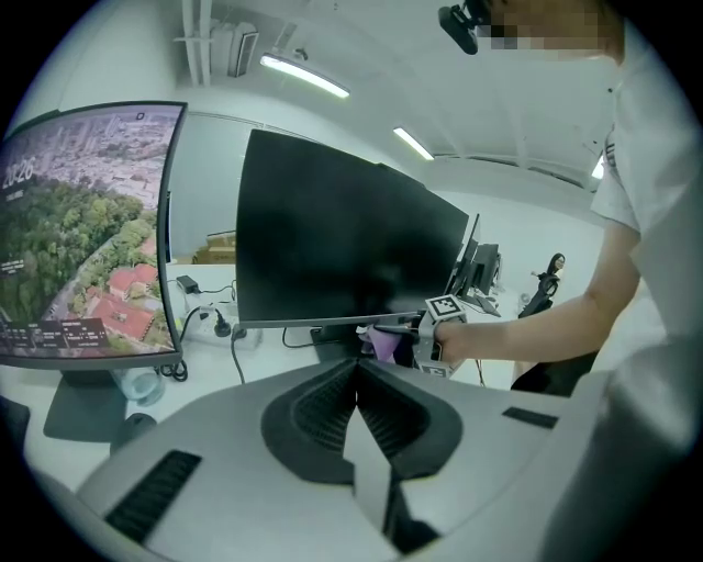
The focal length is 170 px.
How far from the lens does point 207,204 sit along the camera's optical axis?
1.754 meters

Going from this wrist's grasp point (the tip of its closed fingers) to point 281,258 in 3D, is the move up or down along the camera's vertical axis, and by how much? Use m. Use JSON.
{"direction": "up", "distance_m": 0.086}

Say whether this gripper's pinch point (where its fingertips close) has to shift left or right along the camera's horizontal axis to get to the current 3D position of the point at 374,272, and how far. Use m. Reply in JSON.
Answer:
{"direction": "right", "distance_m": 0.033}

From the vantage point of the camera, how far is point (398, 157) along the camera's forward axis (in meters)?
3.304

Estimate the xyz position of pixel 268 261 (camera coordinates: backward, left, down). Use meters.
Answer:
(-0.244, 0.135, -0.027)

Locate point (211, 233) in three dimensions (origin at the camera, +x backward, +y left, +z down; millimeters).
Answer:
(-1939, 2088, -665)

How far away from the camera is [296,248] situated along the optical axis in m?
0.256

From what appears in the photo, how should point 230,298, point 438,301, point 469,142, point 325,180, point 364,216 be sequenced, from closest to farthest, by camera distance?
point 325,180 → point 364,216 → point 438,301 → point 230,298 → point 469,142

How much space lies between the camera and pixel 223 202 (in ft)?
6.192

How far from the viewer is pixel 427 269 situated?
410 mm

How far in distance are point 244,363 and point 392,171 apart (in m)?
0.506

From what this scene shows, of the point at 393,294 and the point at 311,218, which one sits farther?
the point at 393,294

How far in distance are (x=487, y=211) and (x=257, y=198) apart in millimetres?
4489

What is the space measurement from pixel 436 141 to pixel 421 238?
456.6 centimetres

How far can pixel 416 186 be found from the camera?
0.306 metres

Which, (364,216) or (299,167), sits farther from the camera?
(364,216)

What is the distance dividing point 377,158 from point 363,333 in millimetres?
3771

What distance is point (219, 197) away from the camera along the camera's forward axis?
1.818m

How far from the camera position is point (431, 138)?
3.038m

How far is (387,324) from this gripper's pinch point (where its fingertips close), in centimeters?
26.0

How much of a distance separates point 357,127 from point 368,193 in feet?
11.461

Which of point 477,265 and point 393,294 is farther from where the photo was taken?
point 477,265

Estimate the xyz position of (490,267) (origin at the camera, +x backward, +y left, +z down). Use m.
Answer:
(-0.899, -0.886, -0.074)

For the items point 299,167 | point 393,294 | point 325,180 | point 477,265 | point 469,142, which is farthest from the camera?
point 469,142

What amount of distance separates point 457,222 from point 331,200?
0.355 meters

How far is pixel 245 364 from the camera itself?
30.7 cm

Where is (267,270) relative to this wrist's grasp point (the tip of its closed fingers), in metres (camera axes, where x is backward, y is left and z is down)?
(-0.139, 0.147, -0.066)
